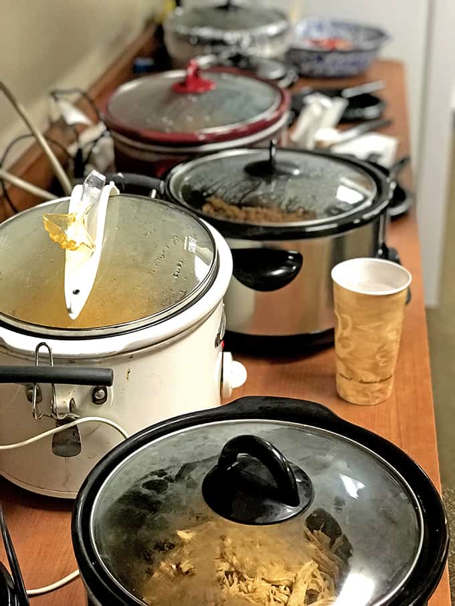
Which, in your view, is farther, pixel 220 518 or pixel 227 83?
pixel 227 83

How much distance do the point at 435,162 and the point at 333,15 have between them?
0.55 meters

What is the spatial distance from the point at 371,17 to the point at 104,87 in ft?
3.52

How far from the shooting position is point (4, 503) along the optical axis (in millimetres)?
836

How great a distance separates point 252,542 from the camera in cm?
58

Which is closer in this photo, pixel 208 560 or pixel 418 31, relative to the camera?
pixel 208 560

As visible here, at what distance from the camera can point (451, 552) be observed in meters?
1.29

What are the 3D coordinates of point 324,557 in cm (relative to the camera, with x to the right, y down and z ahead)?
(7, 18, 58)

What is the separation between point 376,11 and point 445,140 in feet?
1.50

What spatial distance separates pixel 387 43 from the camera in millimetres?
2459

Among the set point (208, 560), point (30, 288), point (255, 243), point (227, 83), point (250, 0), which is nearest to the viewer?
point (208, 560)

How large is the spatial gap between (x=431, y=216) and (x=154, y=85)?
4.20 ft

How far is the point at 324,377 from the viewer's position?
103cm

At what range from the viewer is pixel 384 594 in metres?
0.55

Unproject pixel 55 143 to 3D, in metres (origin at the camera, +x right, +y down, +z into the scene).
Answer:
(-0.30, -0.28, 1.43)

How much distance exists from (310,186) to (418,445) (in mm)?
366

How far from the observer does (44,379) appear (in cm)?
67

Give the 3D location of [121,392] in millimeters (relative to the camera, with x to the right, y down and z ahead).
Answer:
(-98, 83, 745)

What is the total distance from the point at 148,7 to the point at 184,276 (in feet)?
5.61

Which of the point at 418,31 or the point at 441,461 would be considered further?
the point at 418,31

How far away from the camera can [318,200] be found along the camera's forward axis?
1.04 meters

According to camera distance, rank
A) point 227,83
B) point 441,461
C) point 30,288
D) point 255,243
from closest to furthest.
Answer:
point 30,288, point 255,243, point 227,83, point 441,461

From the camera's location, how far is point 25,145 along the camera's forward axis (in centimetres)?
137
